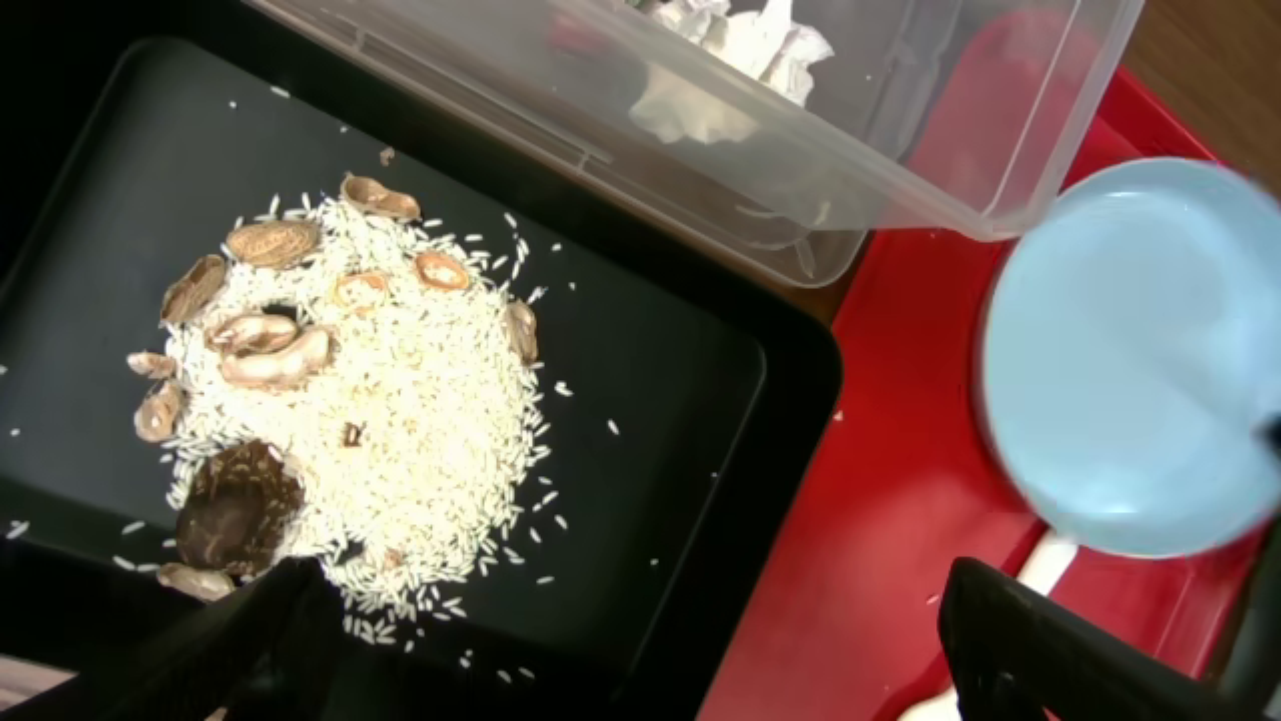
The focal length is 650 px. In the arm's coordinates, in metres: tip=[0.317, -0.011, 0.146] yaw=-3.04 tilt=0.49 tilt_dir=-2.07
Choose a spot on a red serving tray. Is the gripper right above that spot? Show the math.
Red serving tray: pixel (909, 503)
Where the gripper would land: (519, 429)
Offset right in the picture ≈ 0.179 m
Offset up in the picture ≈ -0.041 m
Picture right, in the arm's axes = (cos(yaw), sin(yaw)) = (cos(-3.04), sin(-3.04)) = (-0.995, -0.101)
Picture up, in the arm's axes = (-sin(yaw), cos(yaw)) = (0.101, -0.995)
Move = offset right · picture right + offset up · picture up = 0.179 · (-0.995, -0.101) + (-0.041) · (0.101, -0.995) = (-0.182, 0.023) m
New position = tip + move = (0.317, -0.011) + (-0.182, 0.023) = (0.135, 0.012) m
Distance to move = √((-0.182)² + 0.023²) = 0.183 m
Lined up (within 0.02 m)? 0.183 ≥ 0.02, so no
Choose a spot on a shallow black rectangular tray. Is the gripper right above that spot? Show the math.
Shallow black rectangular tray: pixel (691, 359)
Where the gripper would land: (519, 429)
Offset right in the picture ≈ 0.069 m
Offset up in the picture ≈ 0.026 m
Picture right, in the arm's axes = (cos(yaw), sin(yaw)) = (cos(-3.04), sin(-3.04)) = (-0.995, -0.101)
Picture up, in the arm's axes = (-sin(yaw), cos(yaw)) = (0.101, -0.995)
Move = offset right · picture right + offset up · picture up = 0.069 · (-0.995, -0.101) + 0.026 · (0.101, -0.995) = (-0.066, -0.033) m
New position = tip + move = (0.317, -0.011) + (-0.066, -0.033) = (0.251, -0.044) m
Distance to move = √((-0.066)² + (-0.033)²) = 0.074 m
Lined up (within 0.02 m)? 0.074 ≥ 0.02, so no
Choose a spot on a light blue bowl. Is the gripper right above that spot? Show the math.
Light blue bowl: pixel (1131, 337)
Where the gripper would land: (519, 429)
Offset right in the picture ≈ 0.306 m
Offset up in the picture ≈ 0.036 m
Picture right, in the arm's axes = (cos(yaw), sin(yaw)) = (cos(-3.04), sin(-3.04)) = (-0.995, -0.101)
Picture up, in the arm's axes = (-sin(yaw), cos(yaw)) = (0.101, -0.995)
Move = offset right · picture right + offset up · picture up = 0.306 · (-0.995, -0.101) + 0.036 · (0.101, -0.995) = (-0.301, -0.067) m
New position = tip + move = (0.317, -0.011) + (-0.301, -0.067) = (0.016, -0.078) m
Distance to move = √((-0.301)² + (-0.067)²) = 0.308 m
Lined up (within 0.02 m)? 0.308 ≥ 0.02, so no
